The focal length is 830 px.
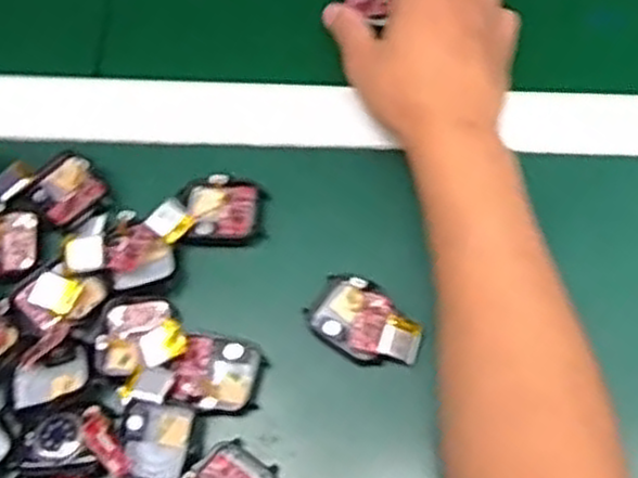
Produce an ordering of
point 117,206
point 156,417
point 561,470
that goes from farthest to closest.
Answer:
1. point 117,206
2. point 156,417
3. point 561,470

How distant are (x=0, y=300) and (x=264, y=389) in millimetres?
143

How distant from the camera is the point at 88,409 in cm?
41.7

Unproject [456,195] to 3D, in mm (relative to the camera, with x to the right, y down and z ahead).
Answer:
(67, -21, 403)

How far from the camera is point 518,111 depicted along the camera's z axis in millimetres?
471

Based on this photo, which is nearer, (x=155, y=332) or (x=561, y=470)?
(x=561, y=470)

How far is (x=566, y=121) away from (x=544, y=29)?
75mm

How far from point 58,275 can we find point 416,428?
200mm

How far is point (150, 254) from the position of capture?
449 millimetres

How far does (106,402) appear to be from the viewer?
1.380 feet

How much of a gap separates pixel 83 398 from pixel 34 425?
0.027 m

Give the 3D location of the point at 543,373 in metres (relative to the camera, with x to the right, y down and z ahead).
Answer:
(0.098, 0.059, 0.355)

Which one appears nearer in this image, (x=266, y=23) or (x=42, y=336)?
(x=42, y=336)

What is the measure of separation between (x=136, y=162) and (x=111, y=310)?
0.089 m

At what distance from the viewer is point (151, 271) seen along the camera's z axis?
44.3 cm

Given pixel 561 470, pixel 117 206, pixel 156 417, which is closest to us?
pixel 561 470

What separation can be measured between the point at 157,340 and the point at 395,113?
16.8cm

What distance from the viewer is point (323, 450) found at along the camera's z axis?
0.418m

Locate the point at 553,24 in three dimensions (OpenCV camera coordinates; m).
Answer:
(0.147, -0.135, 0.514)

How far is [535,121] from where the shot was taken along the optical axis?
0.472 meters

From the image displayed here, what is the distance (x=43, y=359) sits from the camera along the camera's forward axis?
1.425 ft

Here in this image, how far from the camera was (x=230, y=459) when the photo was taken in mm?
406

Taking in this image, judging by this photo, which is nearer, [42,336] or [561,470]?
[561,470]
